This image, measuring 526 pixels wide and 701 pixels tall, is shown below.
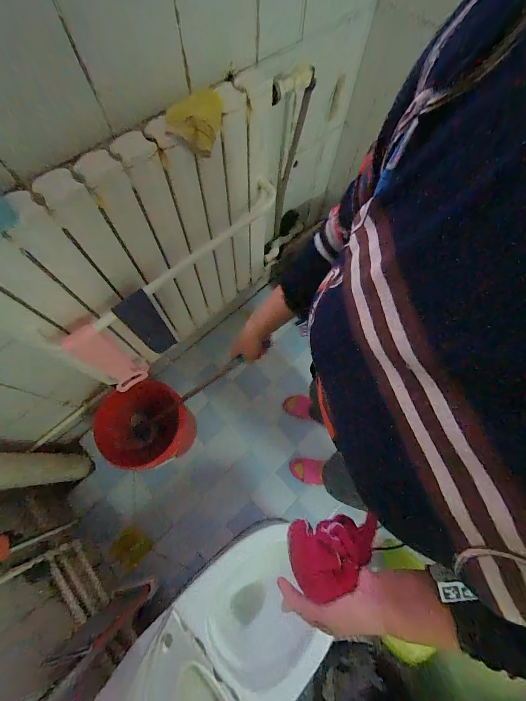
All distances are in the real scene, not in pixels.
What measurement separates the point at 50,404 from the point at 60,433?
219mm

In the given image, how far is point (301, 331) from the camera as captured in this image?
1.701 feet

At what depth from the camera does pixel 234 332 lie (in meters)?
1.583

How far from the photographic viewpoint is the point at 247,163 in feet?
2.626

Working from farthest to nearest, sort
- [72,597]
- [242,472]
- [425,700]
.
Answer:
[242,472], [72,597], [425,700]

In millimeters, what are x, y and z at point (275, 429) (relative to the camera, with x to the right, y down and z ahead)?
(62, 398, 1395)

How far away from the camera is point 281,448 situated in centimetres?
138.0

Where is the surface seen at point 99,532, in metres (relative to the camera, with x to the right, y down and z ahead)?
(-0.651, 0.725, 1.086)

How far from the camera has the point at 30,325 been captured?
29.00 inches

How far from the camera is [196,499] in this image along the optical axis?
130.8cm

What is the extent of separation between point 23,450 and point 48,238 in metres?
0.962

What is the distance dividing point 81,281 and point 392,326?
0.636 meters

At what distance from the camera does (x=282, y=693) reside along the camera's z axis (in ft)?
2.559

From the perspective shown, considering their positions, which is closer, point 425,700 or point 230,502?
point 425,700

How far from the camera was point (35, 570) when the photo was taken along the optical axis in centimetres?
86.7

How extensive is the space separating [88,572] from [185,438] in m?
0.545

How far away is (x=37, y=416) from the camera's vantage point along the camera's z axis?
1005 mm

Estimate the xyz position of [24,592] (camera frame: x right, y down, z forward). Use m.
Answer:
(-0.705, 0.717, 0.805)

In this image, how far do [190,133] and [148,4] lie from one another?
0.658 ft

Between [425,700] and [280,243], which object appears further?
[280,243]

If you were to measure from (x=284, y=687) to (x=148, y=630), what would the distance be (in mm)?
427

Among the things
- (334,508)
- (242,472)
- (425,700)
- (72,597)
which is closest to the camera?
(425,700)

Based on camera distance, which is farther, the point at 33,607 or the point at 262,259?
the point at 262,259
